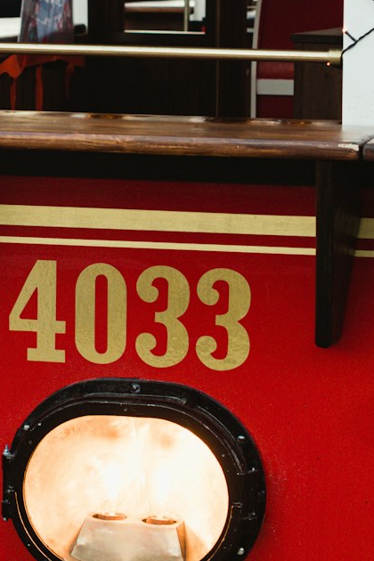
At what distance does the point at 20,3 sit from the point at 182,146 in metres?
3.68

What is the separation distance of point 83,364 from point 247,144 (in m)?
0.82

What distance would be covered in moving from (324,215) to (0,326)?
0.91 metres

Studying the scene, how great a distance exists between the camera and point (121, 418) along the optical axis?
4.26m

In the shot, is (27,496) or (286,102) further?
(286,102)

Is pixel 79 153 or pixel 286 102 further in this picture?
pixel 286 102

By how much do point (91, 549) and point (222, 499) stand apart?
330 millimetres

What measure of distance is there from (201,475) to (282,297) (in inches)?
19.0

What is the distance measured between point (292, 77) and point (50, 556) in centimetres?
290

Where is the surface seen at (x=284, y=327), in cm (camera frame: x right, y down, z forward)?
(22, 11, 411)

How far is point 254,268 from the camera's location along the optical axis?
410 centimetres

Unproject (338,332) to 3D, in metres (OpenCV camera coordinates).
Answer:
(0.35, 0.12, 4.07)

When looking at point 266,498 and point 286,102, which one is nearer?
point 266,498

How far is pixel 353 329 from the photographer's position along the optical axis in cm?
410

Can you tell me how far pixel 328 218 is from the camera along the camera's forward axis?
3.77 metres

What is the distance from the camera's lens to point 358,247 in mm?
4047

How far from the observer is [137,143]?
369 cm

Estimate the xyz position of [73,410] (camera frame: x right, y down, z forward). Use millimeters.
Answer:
(-263, 301, 4143)

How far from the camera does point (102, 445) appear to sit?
4.27 m

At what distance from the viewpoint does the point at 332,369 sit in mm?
4119

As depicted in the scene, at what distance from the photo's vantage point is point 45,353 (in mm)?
4223
